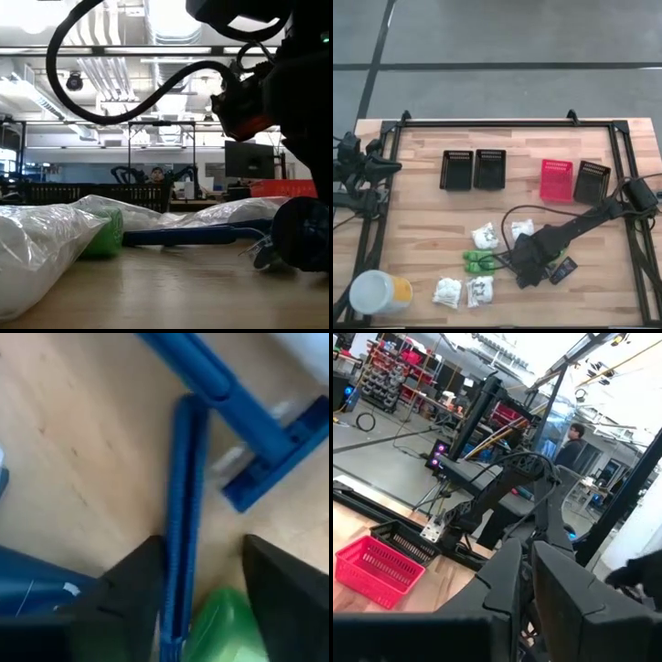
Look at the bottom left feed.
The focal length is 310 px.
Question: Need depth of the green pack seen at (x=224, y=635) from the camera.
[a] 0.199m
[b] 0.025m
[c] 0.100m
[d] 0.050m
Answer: c

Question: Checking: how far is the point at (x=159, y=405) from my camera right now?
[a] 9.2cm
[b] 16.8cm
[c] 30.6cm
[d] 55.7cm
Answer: a

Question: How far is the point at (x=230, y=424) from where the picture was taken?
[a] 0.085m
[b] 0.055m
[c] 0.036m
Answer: a

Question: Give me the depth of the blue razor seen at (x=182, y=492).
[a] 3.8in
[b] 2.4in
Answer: a

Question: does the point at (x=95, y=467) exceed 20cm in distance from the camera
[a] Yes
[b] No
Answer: b

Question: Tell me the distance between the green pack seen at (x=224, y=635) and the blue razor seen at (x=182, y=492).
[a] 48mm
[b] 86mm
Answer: a

